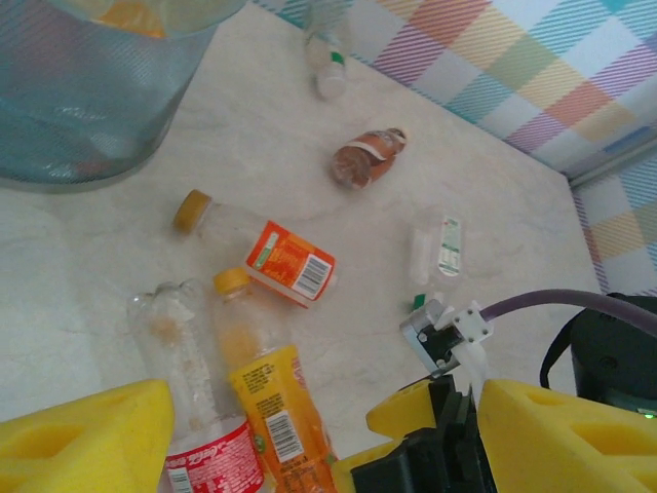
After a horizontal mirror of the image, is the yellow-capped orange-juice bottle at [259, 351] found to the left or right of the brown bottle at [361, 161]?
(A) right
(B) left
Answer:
A
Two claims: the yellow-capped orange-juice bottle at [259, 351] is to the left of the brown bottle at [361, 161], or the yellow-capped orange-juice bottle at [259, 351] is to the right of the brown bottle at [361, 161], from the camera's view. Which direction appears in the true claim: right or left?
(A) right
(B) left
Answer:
B
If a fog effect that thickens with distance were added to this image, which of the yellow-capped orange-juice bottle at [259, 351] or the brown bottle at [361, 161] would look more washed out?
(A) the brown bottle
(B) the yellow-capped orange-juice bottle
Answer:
A
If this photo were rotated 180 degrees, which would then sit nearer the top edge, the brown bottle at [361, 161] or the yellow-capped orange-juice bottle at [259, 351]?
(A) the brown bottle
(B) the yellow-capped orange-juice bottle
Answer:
B
